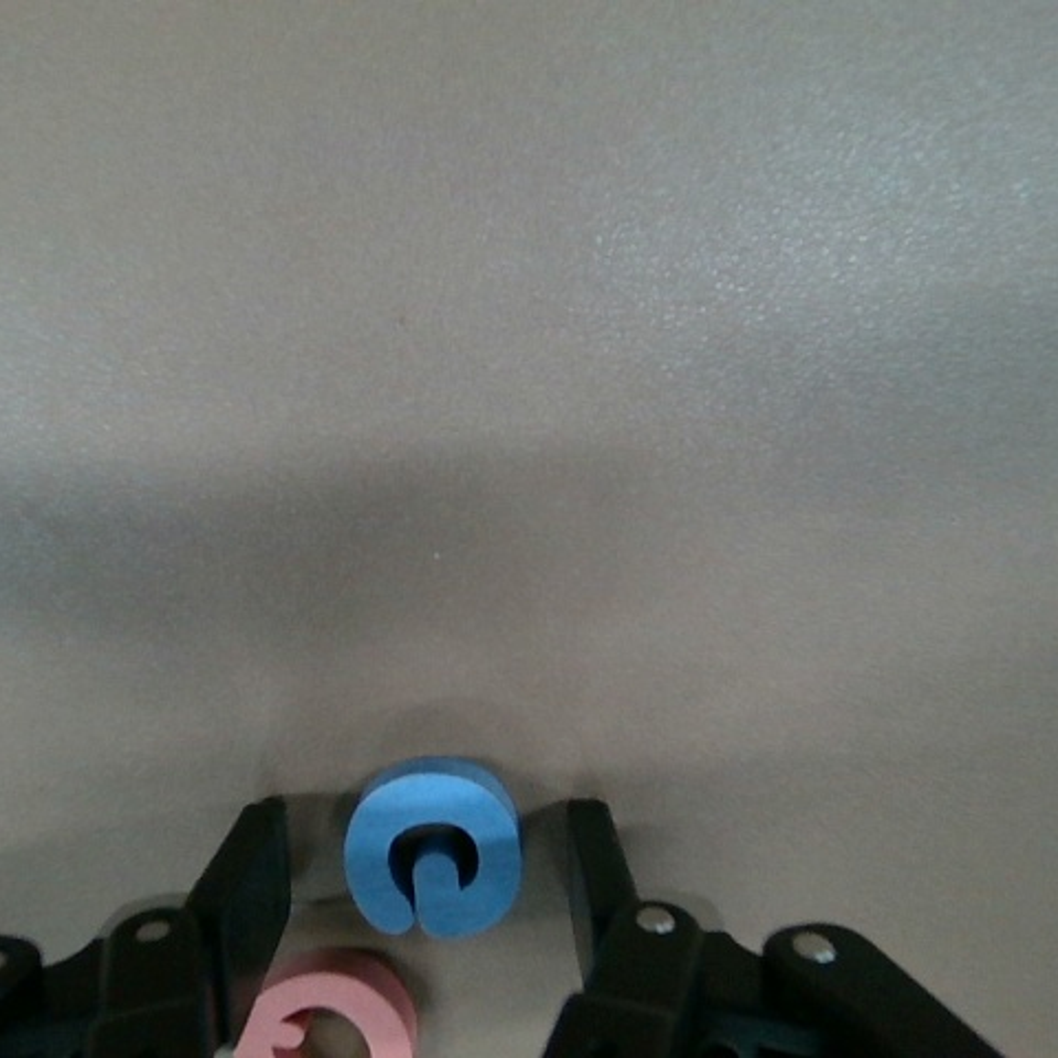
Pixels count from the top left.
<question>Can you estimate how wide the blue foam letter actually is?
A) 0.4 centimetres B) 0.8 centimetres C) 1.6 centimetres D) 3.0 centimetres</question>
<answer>D</answer>
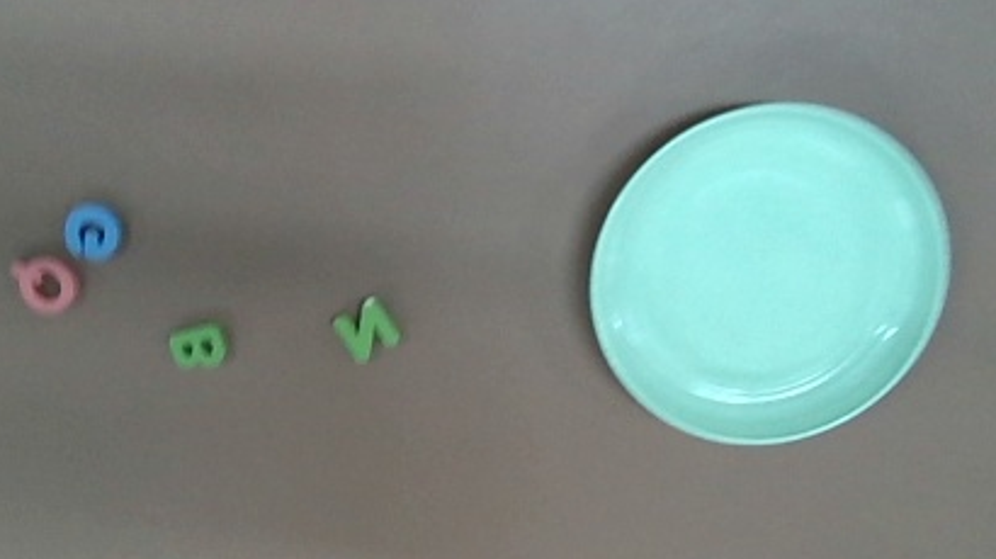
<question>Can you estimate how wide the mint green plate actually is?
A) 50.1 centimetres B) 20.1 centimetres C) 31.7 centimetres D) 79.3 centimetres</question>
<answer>B</answer>
